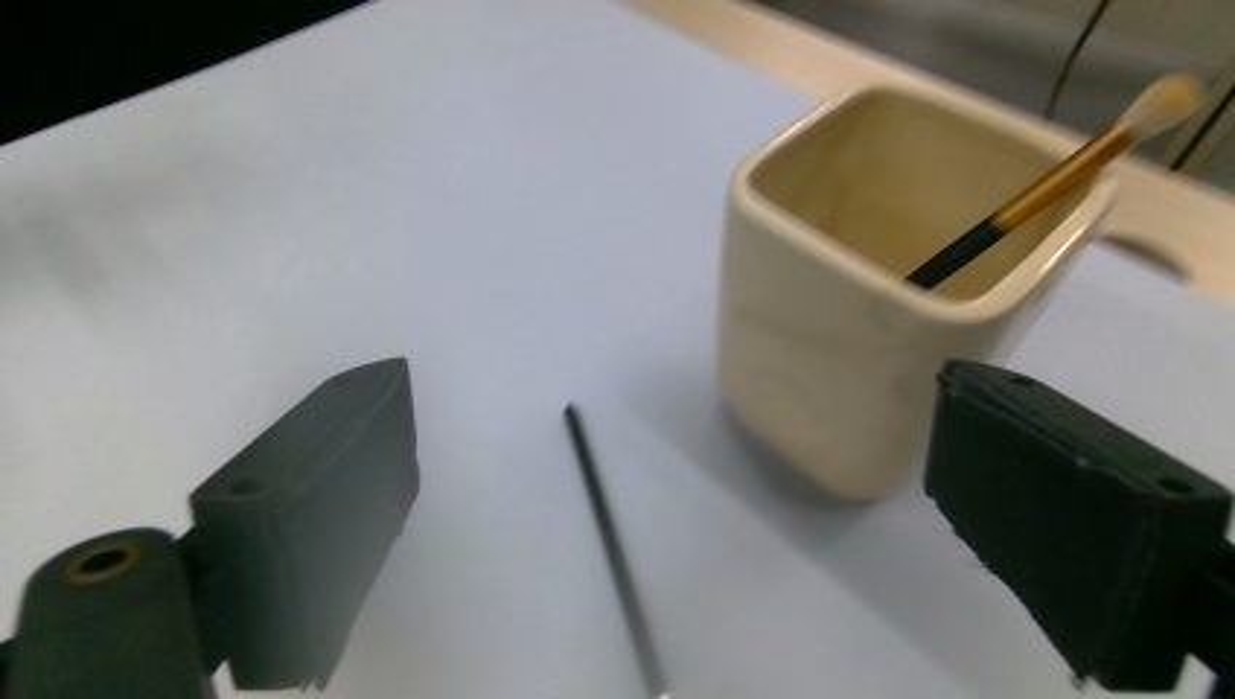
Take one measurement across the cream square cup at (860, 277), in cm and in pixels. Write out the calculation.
Actual size ≈ 12.7 cm
Edges: (753, 428), (979, 111)
Size in pixels = √((979 − 753)² + (428 − 111)²) = 389 px
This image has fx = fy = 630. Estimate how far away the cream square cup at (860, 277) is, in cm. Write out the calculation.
Distance from the camera = focal length × actual size ÷ size in pixels = 630 × 12.7 ÷ 389 = 20.6 cm
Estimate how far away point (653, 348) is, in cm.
28.2
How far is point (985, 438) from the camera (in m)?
0.083
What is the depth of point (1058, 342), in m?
0.267
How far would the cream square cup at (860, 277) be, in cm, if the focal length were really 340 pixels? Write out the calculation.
Distance from the camera = focal length × actual size ÷ size in pixels = 340 × 12.7 ÷ 389 = 11.1 cm
